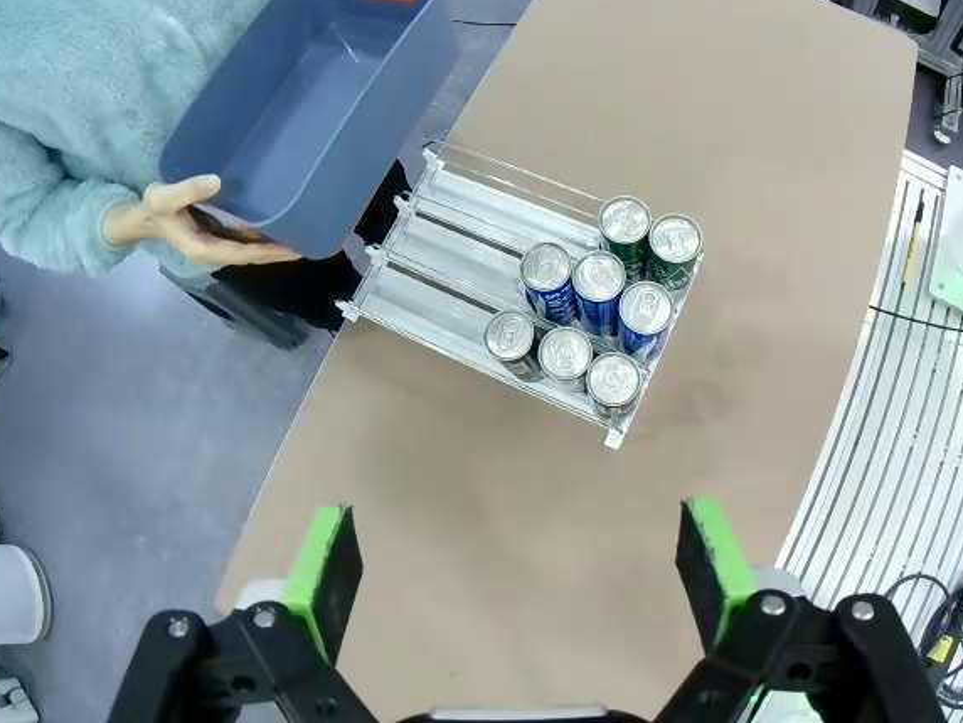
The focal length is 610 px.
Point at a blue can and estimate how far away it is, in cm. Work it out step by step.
Position in the image: (645, 310)
Endpoints: (620, 321), (669, 321)
Size in pixels = 669 - 620 = 49 px
Actual size ~ 4.6 cm
Depth = focal length * actual size / size in pixels = 610 * 4.6 / 49 = 57.3 cm
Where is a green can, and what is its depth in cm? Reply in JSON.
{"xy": [675, 238], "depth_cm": 57.2}
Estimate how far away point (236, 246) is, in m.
0.508
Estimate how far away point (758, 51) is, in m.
0.776
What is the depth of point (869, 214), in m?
0.689
